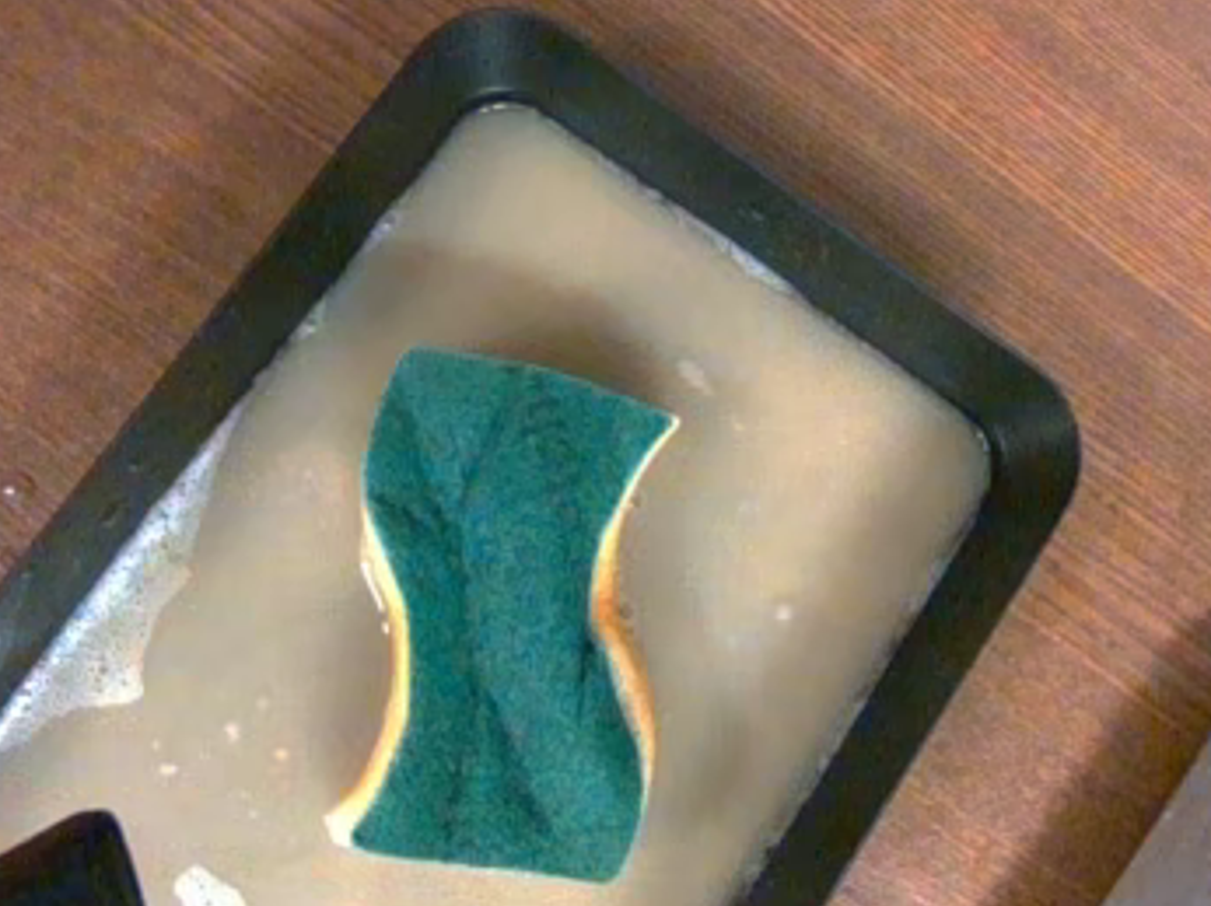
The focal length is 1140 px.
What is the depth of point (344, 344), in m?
0.287
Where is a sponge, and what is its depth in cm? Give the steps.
Position in the image: (512, 449)
Opposite edges: (481, 864), (536, 367)
Size in the image = √((536 − 481)² + (864 − 367)²) = 500 px
Real size ≈ 11.3 cm
Distance from the camera = focal length × real size ÷ size in the image = 1140 × 11.3 ÷ 500 = 25.8 cm
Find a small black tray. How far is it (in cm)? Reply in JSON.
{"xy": [498, 57], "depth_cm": 28.0}
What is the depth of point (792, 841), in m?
0.285
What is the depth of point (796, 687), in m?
0.296
